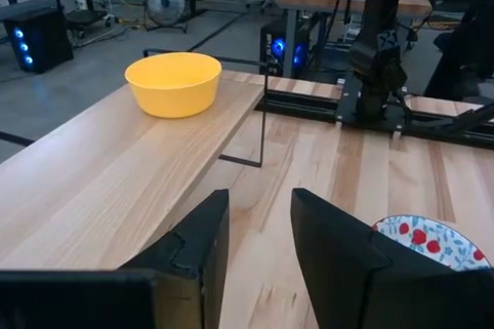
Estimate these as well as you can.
A grasp on the plain yellow bowl at <179, 72> requires a jaw opening of about 9.7cm.
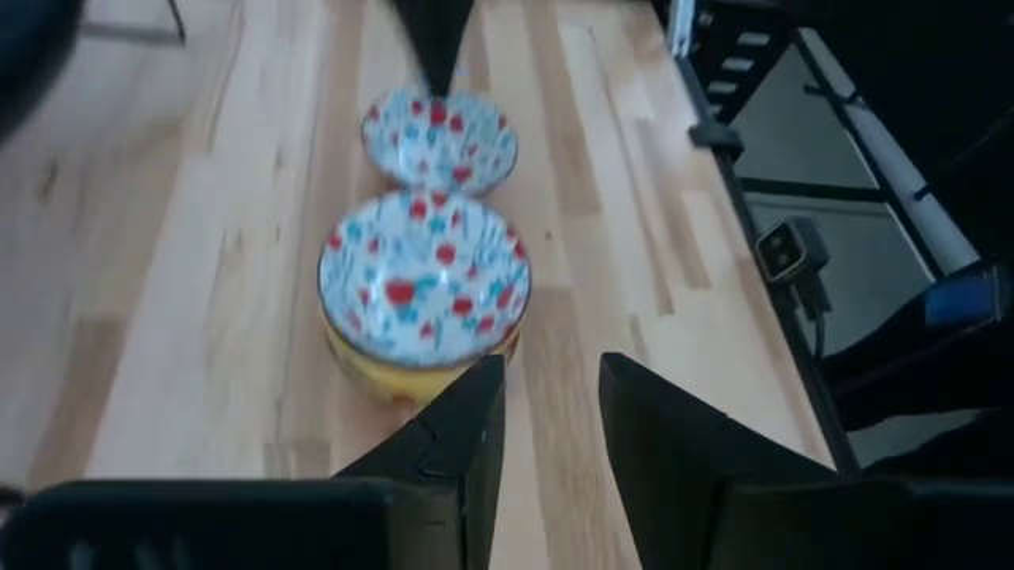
A grasp on the floral mini bowl at <423, 271> requires a jaw opening of about 11.8cm.
